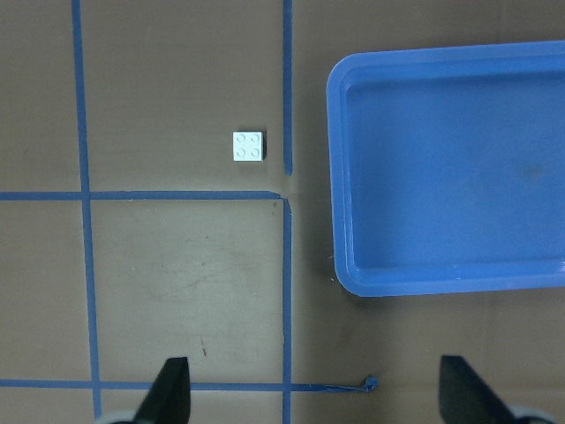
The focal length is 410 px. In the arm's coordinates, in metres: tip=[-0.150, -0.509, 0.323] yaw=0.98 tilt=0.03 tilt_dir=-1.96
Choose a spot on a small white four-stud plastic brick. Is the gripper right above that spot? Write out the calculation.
Small white four-stud plastic brick: pixel (248, 143)
Going straight down, the gripper lands at: (302, 231)
Gap right in the picture ≈ -0.062 m
Gap up in the picture ≈ 0.104 m
Picture right, in the arm's axes = (cos(yaw), sin(yaw)) = (cos(0.98), sin(0.98)) = (0.557, 0.830)
Picture up, in the arm's axes = (-sin(yaw), cos(yaw)) = (-0.830, 0.557)
Move = gap right · picture right + gap up · picture up = -0.062 · (0.557, 0.830) + 0.104 · (-0.830, 0.557) = (-0.121, 0.006) m
New position = tip + move = (-0.150, -0.509) + (-0.121, 0.006) = (-0.271, -0.503) m
Distance to move = √((-0.121)² + 0.006²) = 0.121 m
Lined up (within 0.02 m)? 0.121 ≥ 0.02, so no
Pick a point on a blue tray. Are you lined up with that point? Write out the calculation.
Blue tray: pixel (448, 136)
Going straight down, the gripper lands at: (302, 231)
Gap right in the picture ≈ 0.166 m
Gap up in the picture ≈ 0.109 m
Picture right, in the arm's axes = (cos(yaw), sin(yaw)) = (cos(0.98), sin(0.98)) = (0.557, 0.830)
Picture up, in the arm's axes = (-sin(yaw), cos(yaw)) = (-0.830, 0.557)
Move = gap right · picture right + gap up · picture up = 0.166 · (0.557, 0.830) + 0.109 · (-0.830, 0.557) = (0.002, 0.198) m
New position = tip + move = (-0.150, -0.509) + (0.002, 0.198) = (-0.148, -0.311) m
Distance to move = √(0.002² + 0.198²) = 0.198 m
Lined up (within 0.02 m)? 0.198 ≥ 0.02, so no
